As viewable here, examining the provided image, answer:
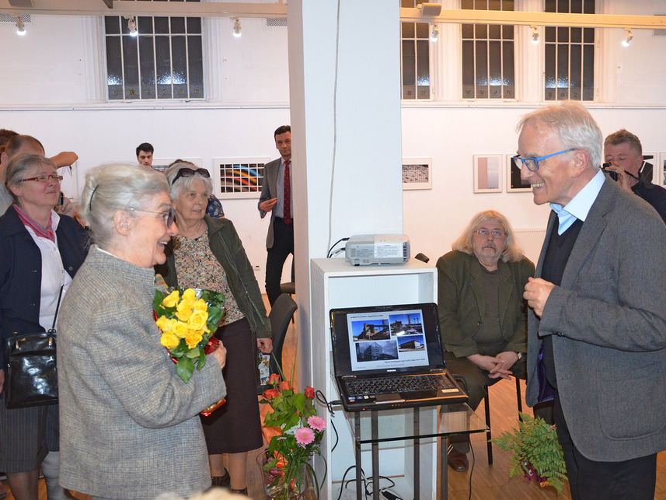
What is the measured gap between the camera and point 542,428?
2.88 m

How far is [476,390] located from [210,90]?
6.77 meters

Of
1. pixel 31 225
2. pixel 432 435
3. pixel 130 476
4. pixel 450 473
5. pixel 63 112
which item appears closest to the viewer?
pixel 130 476

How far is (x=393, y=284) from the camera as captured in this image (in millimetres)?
2962

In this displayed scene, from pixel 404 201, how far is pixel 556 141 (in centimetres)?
734

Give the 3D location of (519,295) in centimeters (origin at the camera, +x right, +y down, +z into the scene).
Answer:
(113, 27, 371)

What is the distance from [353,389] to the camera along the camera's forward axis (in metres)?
2.35

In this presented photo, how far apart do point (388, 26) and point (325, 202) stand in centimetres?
89

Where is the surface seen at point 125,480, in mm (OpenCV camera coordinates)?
(-560, 621, 1682)

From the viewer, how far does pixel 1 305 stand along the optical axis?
8.53 feet

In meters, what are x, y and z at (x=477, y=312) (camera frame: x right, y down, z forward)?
(0.86, 0.37, 3.65)

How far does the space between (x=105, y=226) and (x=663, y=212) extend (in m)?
3.37

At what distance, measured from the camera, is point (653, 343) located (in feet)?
5.48

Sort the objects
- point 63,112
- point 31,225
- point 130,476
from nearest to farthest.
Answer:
1. point 130,476
2. point 31,225
3. point 63,112

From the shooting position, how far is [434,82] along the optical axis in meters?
9.33

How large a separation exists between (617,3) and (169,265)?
31.1 feet

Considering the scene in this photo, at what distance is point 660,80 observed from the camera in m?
9.83

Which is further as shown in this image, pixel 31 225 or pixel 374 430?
pixel 31 225

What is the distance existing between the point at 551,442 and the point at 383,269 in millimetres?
1200

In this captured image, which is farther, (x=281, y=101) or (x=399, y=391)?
(x=281, y=101)

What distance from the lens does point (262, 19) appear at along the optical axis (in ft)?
29.4

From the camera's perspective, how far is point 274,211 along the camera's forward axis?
606 cm

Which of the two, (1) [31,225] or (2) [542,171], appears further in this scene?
(1) [31,225]
